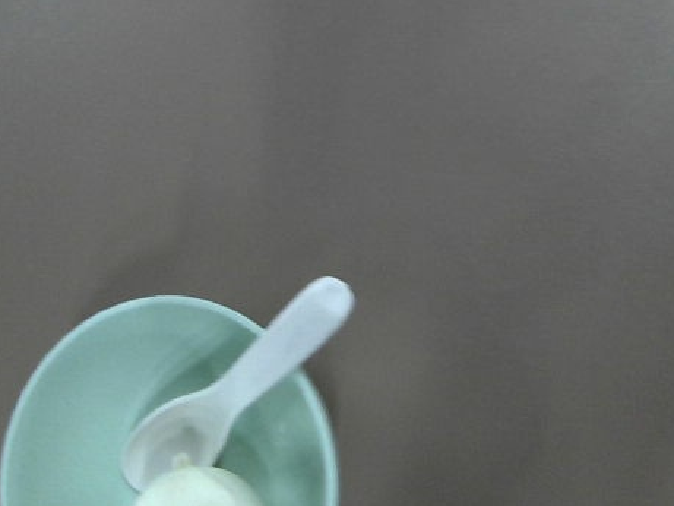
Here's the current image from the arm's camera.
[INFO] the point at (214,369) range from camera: 0.296 metres.
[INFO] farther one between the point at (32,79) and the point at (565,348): The point at (32,79).
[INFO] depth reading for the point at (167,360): 0.292 metres.
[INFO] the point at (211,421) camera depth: 0.283 metres.
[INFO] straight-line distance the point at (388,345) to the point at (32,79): 0.236 metres.
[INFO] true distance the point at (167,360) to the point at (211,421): 0.033 metres.
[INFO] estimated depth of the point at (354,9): 0.313 metres.
